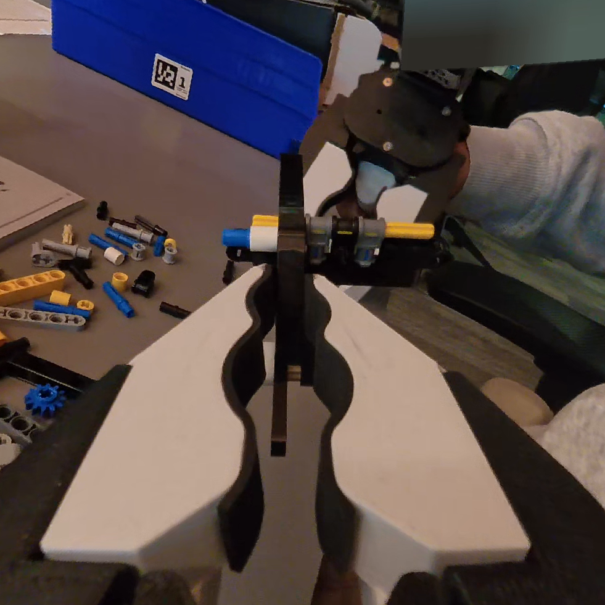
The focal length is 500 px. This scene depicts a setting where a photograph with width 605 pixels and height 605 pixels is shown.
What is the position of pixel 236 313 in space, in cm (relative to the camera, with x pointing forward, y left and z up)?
(11.1, 1.5, -0.3)

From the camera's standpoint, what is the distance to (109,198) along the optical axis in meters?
0.328

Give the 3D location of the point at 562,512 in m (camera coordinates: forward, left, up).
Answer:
(0.068, -0.036, -0.030)

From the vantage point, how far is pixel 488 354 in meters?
1.704

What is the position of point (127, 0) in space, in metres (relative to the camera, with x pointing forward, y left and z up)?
(0.470, 0.162, 0.277)

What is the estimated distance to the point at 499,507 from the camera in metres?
0.069

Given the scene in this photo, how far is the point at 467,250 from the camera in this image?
241.9 cm

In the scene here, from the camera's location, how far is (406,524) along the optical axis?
6.6cm

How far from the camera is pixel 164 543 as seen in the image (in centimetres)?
6.3

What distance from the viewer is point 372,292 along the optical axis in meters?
0.368

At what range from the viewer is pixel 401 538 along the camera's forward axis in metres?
0.065

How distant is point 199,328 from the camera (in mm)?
105
